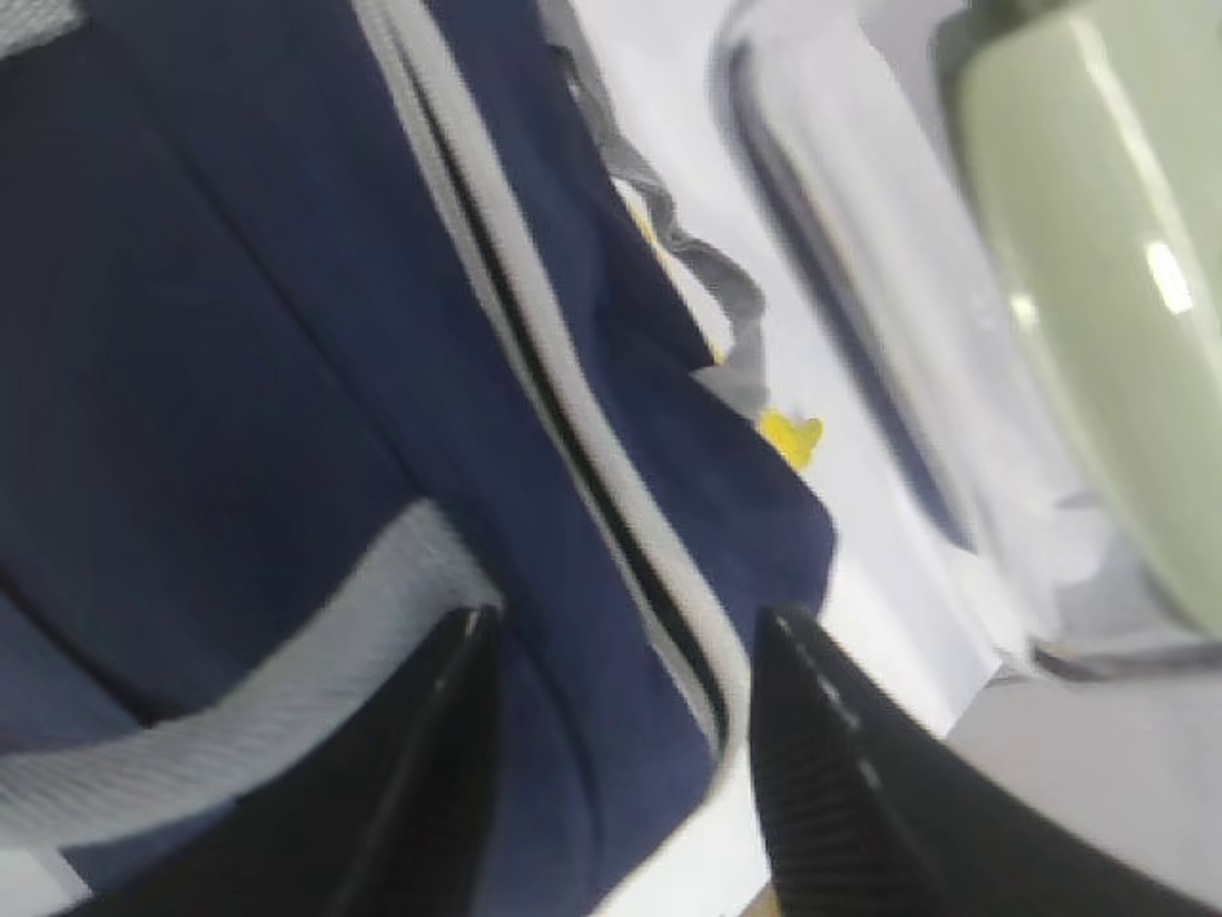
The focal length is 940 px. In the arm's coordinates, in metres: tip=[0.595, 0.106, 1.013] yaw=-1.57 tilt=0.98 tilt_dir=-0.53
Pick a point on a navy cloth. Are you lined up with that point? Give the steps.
Navy cloth: pixel (252, 358)
Spot straight below the gripper: (204, 782)
Error right in the image ~ -0.044 m (as if seen from straight overhead; perspective puts the point's pixel right of the landing spot)
Error up in the image ~ 0.050 m
Image right, in the arm's axes = (cos(yaw), sin(yaw)) = (cos(-1.57), sin(-1.57)) = (0.001, -1.000)
Image up, in the arm's axes = (-sin(yaw), cos(yaw)) = (1.000, 0.001)
Move = error right * image right + error up * image up = -0.044 * (0.001, -1.000) + 0.050 * (1.000, 0.001) = (0.050, 0.044) m
Goal = tip + move = (0.595, 0.106) + (0.050, 0.044) = (0.645, 0.150) m
Length of the move = sqrt(0.050**2 + 0.044**2) = 0.067 m
Lined up (within 0.02 m)? 0.067 >= 0.02, so no
